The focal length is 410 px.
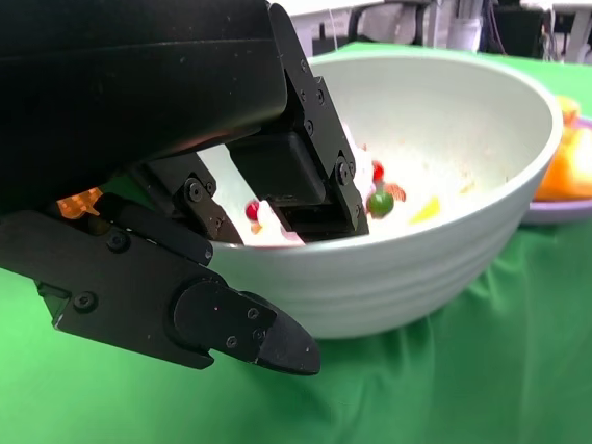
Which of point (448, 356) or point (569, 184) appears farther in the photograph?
point (569, 184)

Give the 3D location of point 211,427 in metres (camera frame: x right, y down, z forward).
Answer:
(-0.037, 0.091, 0.179)

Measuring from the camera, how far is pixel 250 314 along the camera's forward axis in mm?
110

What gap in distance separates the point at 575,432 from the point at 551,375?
0.486 ft

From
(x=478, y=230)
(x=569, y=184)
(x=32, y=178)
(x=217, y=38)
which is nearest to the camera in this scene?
(x=32, y=178)

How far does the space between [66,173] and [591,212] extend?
0.291 m

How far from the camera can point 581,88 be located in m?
0.506

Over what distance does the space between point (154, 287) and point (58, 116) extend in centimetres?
4.6

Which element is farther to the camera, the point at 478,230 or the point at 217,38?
the point at 478,230

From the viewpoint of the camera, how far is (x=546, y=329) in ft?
0.942

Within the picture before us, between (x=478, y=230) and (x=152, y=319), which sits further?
(x=478, y=230)

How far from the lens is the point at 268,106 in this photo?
0.094 m

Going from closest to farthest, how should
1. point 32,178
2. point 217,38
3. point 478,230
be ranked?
point 32,178 → point 217,38 → point 478,230

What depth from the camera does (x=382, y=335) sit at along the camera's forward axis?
21.3cm

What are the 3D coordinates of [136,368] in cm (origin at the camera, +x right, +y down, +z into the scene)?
(-8.2, 7.5, 20.7)

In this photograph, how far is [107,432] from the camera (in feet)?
0.591

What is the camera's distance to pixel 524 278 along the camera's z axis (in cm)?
25.2

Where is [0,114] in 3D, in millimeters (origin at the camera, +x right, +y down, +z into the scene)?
(-41, -15, 56)

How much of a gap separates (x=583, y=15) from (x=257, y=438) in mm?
1757

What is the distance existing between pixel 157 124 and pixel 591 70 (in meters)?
0.690

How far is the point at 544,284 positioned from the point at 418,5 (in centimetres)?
176.9

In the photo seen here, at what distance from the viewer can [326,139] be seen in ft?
0.420

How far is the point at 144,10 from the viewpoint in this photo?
2.72 inches
